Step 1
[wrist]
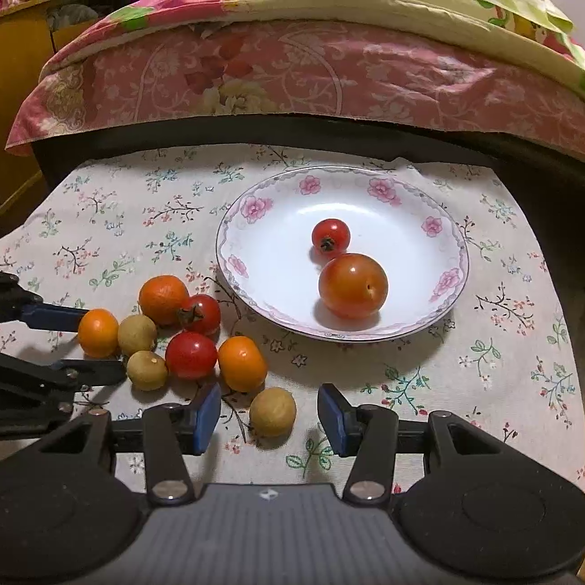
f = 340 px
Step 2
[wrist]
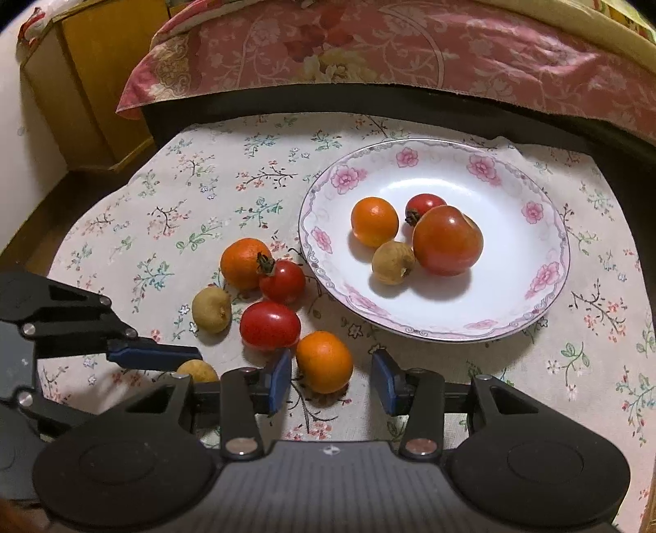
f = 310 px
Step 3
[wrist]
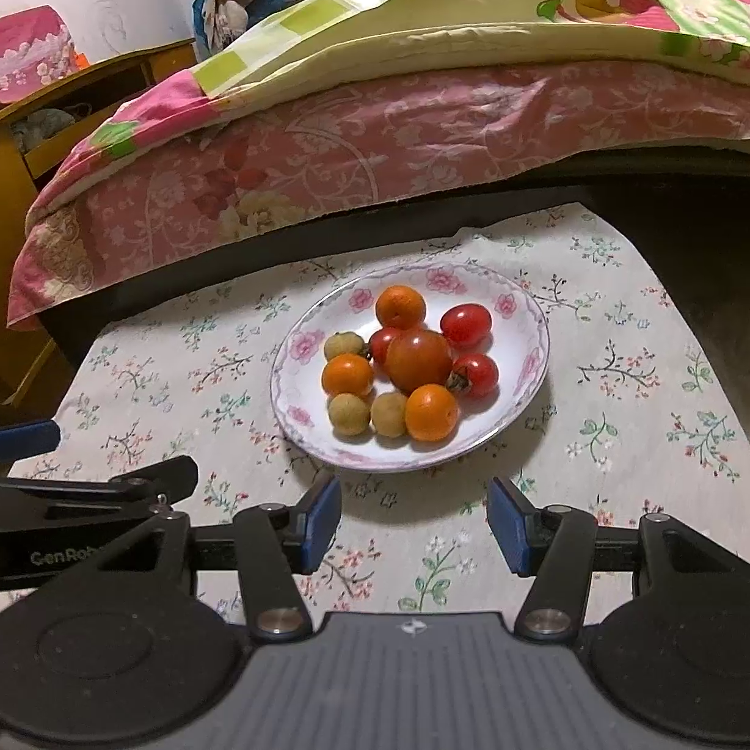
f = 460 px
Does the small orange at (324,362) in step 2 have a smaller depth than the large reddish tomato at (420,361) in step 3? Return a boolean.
True
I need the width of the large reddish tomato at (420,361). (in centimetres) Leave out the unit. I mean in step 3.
4.2
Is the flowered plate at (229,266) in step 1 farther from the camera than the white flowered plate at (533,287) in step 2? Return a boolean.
True
